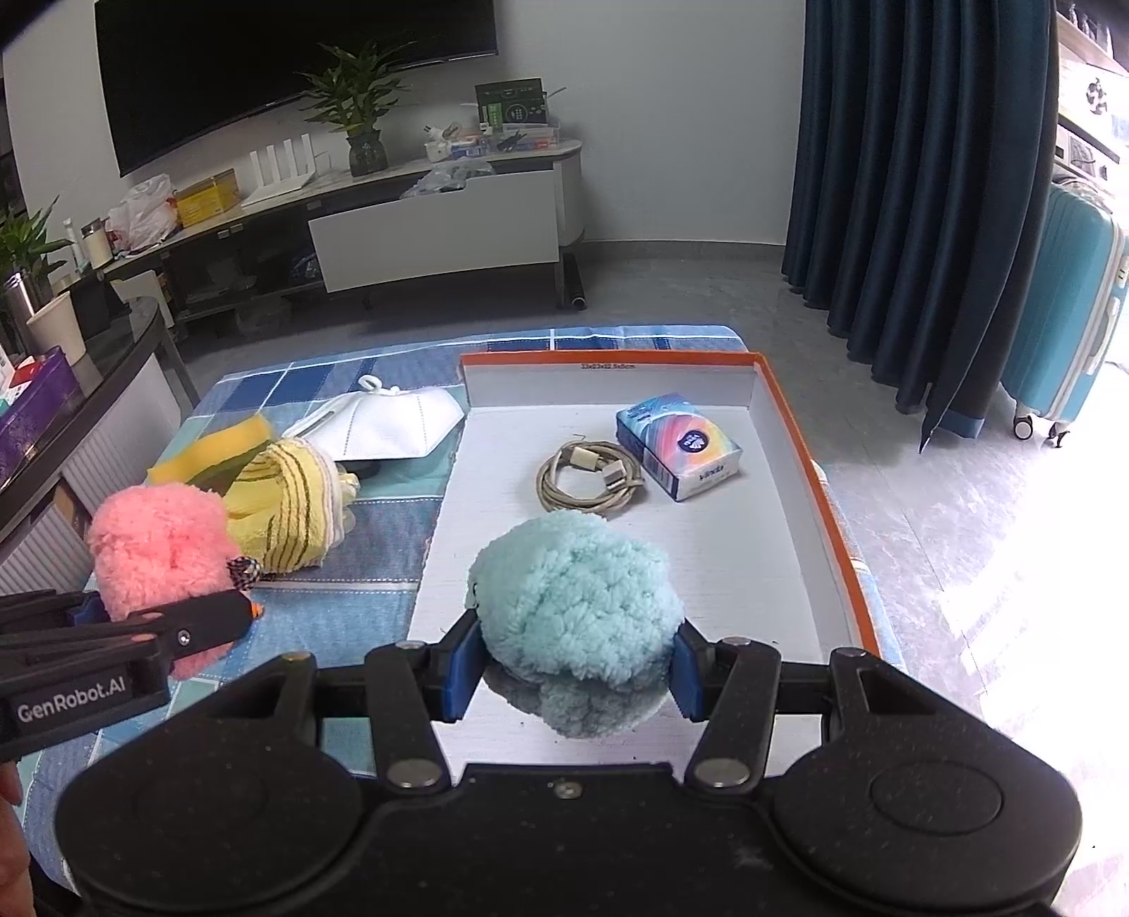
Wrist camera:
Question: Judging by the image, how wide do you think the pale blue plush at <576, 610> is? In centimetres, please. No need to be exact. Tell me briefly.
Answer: Somewhere near 4 cm.

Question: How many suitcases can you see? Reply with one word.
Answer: One

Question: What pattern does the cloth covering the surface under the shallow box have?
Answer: The cloth has a patchwork-like check pattern in blues and teal with white lines.

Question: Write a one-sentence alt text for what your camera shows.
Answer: A black gripper holds a fluffy pale blue object over a shallow white box with an orange rim, which contains a coiled cable and a colourful small packet, in a living room.

